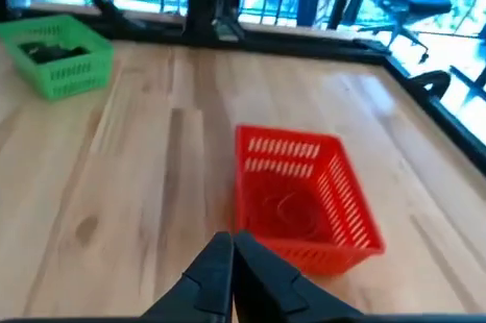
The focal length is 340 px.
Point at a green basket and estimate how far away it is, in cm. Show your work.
Pixel: (75, 74)
Edge pixels: (15, 63), (112, 48)
Span in the image = sqrt((112 - 15)^2 + (63 - 48)^2) = 98 px
True span: about 13.8 cm
Depth = focal length * true span / span in the image = 340 * 13.8 / 98 = 47.9 cm
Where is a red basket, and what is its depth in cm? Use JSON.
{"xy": [302, 209], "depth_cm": 34.5}
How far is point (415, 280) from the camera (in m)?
0.305
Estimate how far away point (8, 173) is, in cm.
34.8
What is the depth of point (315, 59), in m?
0.655
